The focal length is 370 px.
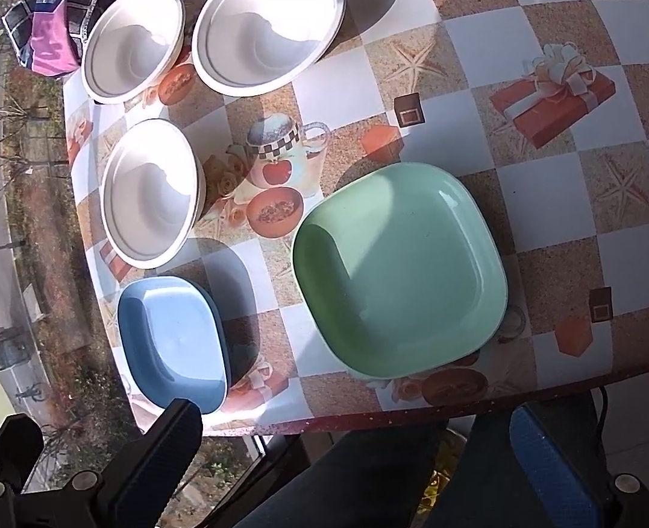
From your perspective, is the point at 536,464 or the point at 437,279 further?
the point at 437,279

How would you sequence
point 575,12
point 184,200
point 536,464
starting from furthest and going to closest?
point 184,200, point 575,12, point 536,464

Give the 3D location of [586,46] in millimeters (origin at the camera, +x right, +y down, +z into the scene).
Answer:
(191, -171, 192)

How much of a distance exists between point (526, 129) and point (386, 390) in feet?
0.746

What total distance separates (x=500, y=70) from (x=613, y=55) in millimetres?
101

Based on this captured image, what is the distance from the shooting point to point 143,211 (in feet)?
1.024

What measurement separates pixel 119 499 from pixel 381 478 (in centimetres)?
35.4

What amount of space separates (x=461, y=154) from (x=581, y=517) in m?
0.234

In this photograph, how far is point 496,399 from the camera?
0.254 meters

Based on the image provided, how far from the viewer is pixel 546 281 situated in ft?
0.757

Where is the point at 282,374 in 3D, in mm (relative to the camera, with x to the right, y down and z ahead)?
(-38, 96, 313)

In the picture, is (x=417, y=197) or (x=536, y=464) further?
(x=417, y=197)

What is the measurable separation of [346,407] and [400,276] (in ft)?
0.404

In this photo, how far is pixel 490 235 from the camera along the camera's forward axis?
220 mm

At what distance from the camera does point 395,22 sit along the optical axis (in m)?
0.239

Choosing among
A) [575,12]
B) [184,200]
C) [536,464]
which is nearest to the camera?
[536,464]

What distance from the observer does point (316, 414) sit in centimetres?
30.8

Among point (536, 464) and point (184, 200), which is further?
point (184, 200)

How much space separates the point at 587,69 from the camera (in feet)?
0.644

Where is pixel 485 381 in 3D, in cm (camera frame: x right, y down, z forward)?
(12.3, 8.8, 25.4)

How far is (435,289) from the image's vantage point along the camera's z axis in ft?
0.847

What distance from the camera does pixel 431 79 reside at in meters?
0.239

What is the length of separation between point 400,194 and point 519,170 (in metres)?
0.087
